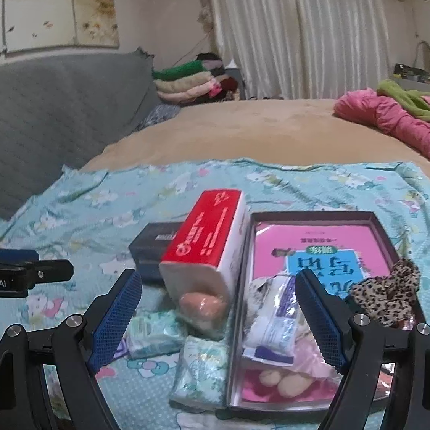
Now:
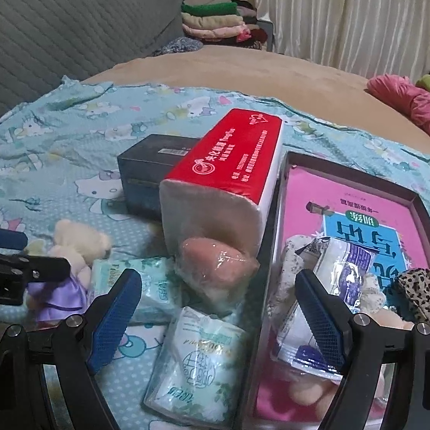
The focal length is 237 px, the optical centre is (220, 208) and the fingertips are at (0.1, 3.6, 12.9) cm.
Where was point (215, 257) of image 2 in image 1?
[199, 303]
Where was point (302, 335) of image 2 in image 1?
[257, 339]
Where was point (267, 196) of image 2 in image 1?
[228, 259]
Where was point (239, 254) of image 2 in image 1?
[215, 298]
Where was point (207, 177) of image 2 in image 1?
[186, 256]
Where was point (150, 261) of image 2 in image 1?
[164, 313]
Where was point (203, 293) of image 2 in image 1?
[197, 326]
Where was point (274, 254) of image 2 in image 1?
[245, 293]
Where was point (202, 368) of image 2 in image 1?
[202, 369]
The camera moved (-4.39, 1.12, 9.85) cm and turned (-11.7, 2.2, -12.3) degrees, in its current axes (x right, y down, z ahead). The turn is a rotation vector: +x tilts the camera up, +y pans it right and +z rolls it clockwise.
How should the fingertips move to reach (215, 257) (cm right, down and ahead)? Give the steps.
Same point in image 1: (199, 303)
Lens distortion: too large to triangulate
Depth ≈ 14.8 cm
Right of the camera = (x - centre x) · depth / focal length = (215 - 220) · 14.8 / 237 = -0.3 cm
Down from the camera = (y - centre y) · depth / focal length = (257 - 208) · 14.8 / 237 = 3.1 cm
Offset = (right, down, depth) - fingertips = (-0.3, 3.1, 14.8) - (0.1, 3.6, 12.9) = (-0.4, -0.5, 1.9) cm
Would closing now pinch that exact spot? no
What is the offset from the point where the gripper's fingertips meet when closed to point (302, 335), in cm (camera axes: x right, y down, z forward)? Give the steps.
Same point in image 1: (257, 339)
Lens distortion: too large to triangulate
Depth ≈ 11.6 cm
Right of the camera ≈ 4.7 cm
Down from the camera ≈ 7.3 cm
Offset = (right, down, depth) - fingertips = (4.7, 7.3, 11.6) - (0.1, 3.6, 12.9) = (4.6, 3.7, -1.3) cm
Would closing now pinch that exact spot? no
